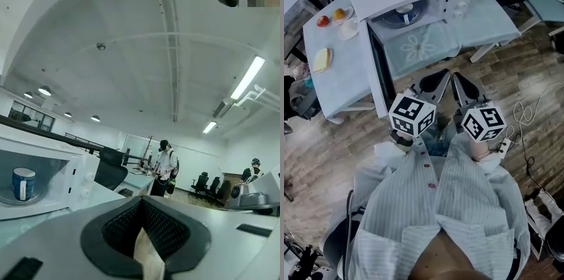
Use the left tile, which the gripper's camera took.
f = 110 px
Question: Farther one, the open microwave at <75, 178> or the spot at <139, 184>?
Answer: the spot at <139, 184>

Question: What's the camera's distance to the spot at <196, 164> in meters?
Answer: about 4.91 m

Question: Tell me if the spot at <231, 150> is beyond 2 m from the camera. True or false?
Answer: true

Question: So how far is the open microwave at <75, 178> from the spot at <85, 118> in meters?
Answer: about 6.30 m

Question: Say which is nearer to the lens: the spot at <59, 71> or the spot at <85, 118>.
Answer: the spot at <59, 71>

Question: Based on this photo, what's the distance between the spot at <59, 71> and the spot at <139, 184> in meters?
Answer: about 4.67 m

Question: Determine the distance from the spot at <230, 183> to the spot at <231, 150>. In meters, please.
Answer: about 1.59 m

